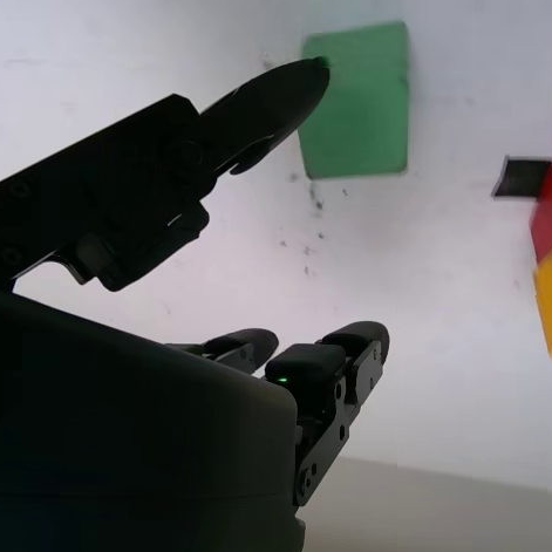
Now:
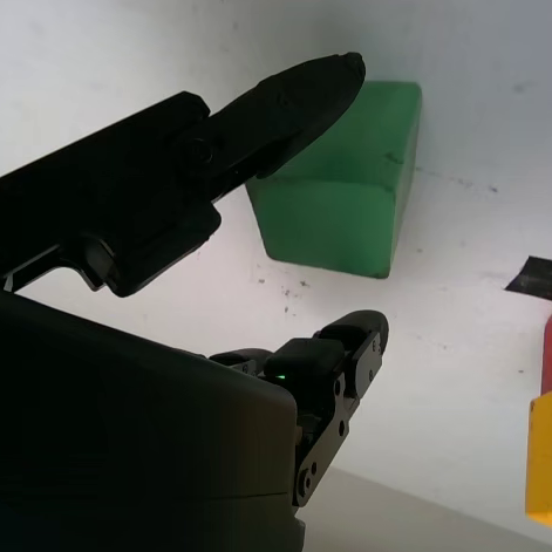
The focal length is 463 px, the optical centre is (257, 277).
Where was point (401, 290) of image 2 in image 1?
[406, 219]
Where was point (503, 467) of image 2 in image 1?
[516, 399]
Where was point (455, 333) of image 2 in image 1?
[456, 254]
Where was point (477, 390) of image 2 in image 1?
[482, 313]
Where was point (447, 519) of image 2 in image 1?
[471, 488]
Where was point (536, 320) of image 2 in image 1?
[521, 222]
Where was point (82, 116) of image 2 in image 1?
[124, 104]
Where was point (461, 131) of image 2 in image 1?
[440, 55]
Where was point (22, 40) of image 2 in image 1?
[77, 41]
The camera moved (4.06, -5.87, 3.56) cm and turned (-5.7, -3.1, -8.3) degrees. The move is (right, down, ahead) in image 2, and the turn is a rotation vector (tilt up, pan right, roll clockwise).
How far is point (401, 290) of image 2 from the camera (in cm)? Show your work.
Match in image 1: (406, 219)
Lens distortion: small
Corrected for the turn = (406, 219) rotated by (5.7, 3.1, 8.3) degrees = (447, 195)
Disparity in y = 195 − 290 = -95 px
Pixels from centre = 195 − 277 = -82 px
Depth = (focal length × move down − pixels from centre × move ahead) ÷ disparity = (463 × (-5.87) − (-82) × 3.56) ÷ (-95) = (-2717.81 − (-291.92)) ÷ (-95) = -2425.89 ÷ (-95) = 25.5 cm
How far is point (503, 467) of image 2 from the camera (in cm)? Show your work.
Match in image 1: (516, 399)
Lens distortion: small
Corrected for the turn = (516, 399) rotated by (5.7, 3.1, 8.3) degrees = (525, 392)
Disparity in y = 392 − 467 = -75 px
Pixels from centre = 392 − 277 = 115 px
Depth = (focal length × move down − pixels from centre × move ahead) ÷ disparity = (463 × (-5.87) − 115 × 3.56) ÷ (-75) = (-2717.81 − 409.4) ÷ (-75) = -3127.21 ÷ (-75) = 41.7 cm
